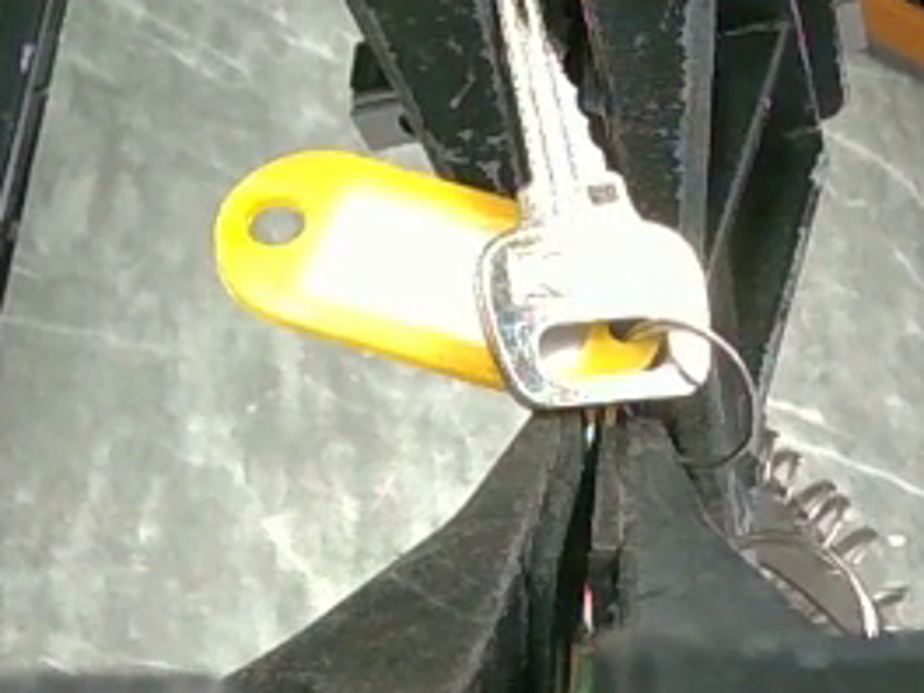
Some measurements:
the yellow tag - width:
1.9 cm
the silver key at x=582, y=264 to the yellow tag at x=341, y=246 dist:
2.5 cm
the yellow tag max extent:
2.8 cm
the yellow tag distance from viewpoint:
14.2 cm
